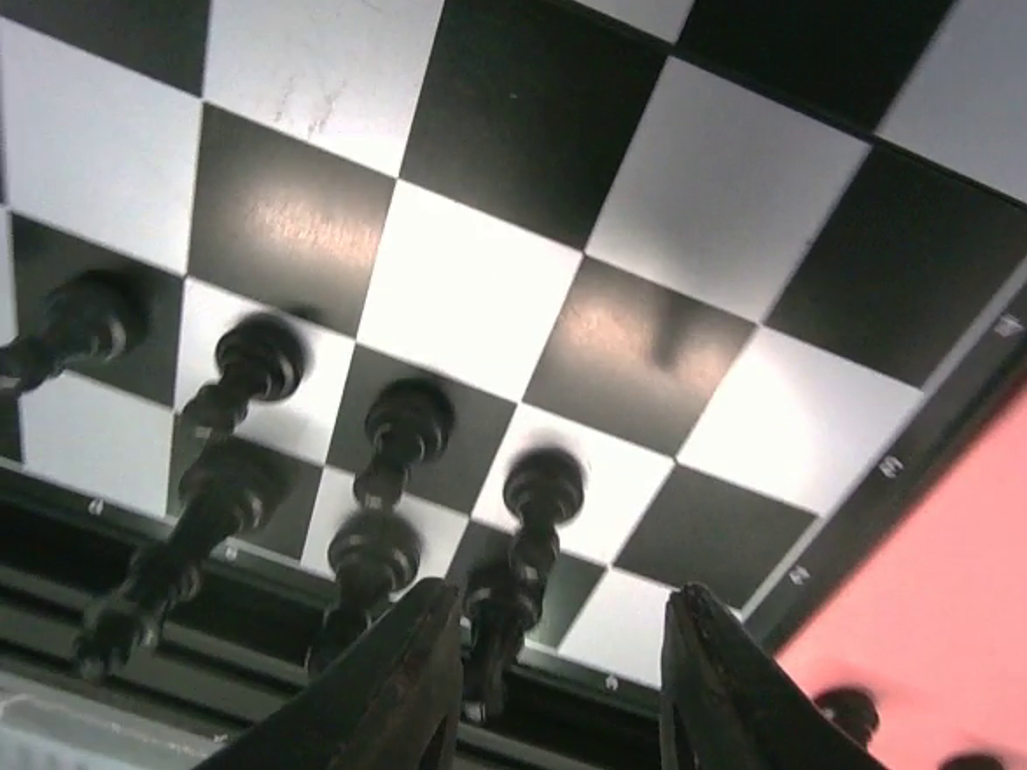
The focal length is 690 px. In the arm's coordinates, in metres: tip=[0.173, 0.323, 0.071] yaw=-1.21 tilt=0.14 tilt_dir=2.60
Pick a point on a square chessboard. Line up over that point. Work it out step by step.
Square chessboard: at (712, 228)
Going straight down, the gripper lands at: (593, 447)
Error right in the image ≈ 0.018 m
Error up in the image ≈ 0.044 m
Image right, in the arm's axes = (cos(yaw), sin(yaw)) = (cos(-1.21), sin(-1.21)) = (0.353, -0.936)
Image up, in the arm's axes = (-sin(yaw), cos(yaw)) = (0.936, 0.353)
Move = error right * image right + error up * image up = 0.018 * (0.353, -0.936) + 0.044 * (0.936, 0.353) = (0.048, -0.001) m
Goal = tip + move = (0.173, 0.323) + (0.048, -0.001) = (0.221, 0.322) m
Distance to move = sqrt(0.048^2 + (-0.001)^2) = 0.048 m
Lined up to begin with (within 0.02 m)? 0.048 >= 0.02, so no
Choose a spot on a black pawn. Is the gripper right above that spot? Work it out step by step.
Black pawn: at (95, 317)
Going straight down, the gripper lands at: (593, 447)
Error right in the image ≈ -0.087 m
Error up in the image ≈ 0.027 m
Image right, in the arm's axes = (cos(yaw), sin(yaw)) = (cos(-1.21), sin(-1.21)) = (0.353, -0.936)
Image up, in the arm's axes = (-sin(yaw), cos(yaw)) = (0.936, 0.353)
Move = error right * image right + error up * image up = -0.087 * (0.353, -0.936) + 0.027 * (0.936, 0.353) = (-0.005, 0.091) m
Goal = tip + move = (0.173, 0.323) + (-0.005, 0.091) = (0.168, 0.414) m
Distance to move = sqrt((-0.005)^2 + 0.091^2) = 0.091 m
Lined up (within 0.02 m)? 0.091 >= 0.02, so no
